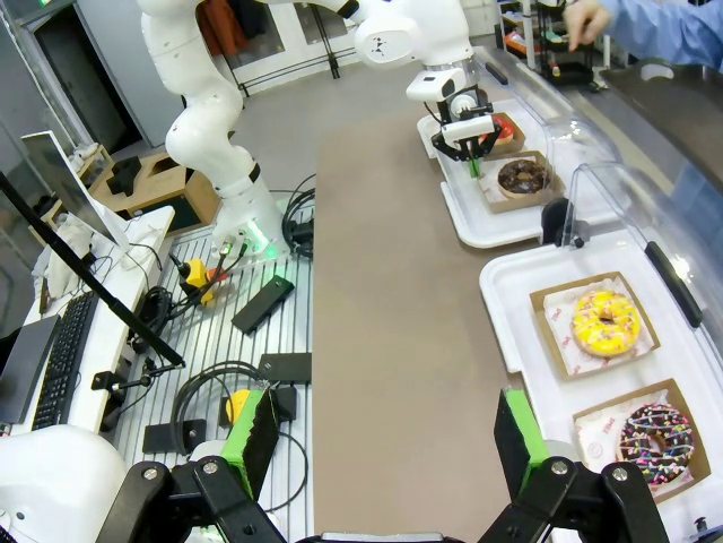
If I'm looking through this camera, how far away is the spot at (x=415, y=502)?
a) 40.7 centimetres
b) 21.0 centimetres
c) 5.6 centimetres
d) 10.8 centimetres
a) 40.7 centimetres
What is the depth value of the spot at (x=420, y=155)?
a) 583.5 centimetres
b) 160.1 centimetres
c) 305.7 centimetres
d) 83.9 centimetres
d) 83.9 centimetres
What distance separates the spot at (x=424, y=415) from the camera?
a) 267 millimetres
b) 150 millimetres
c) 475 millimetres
c) 475 millimetres
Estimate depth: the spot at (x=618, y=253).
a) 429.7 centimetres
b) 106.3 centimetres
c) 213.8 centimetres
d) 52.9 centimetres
d) 52.9 centimetres
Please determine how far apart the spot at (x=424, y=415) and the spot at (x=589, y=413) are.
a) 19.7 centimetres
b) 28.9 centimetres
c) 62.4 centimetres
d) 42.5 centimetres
a) 19.7 centimetres
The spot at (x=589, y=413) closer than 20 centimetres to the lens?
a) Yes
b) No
b) No
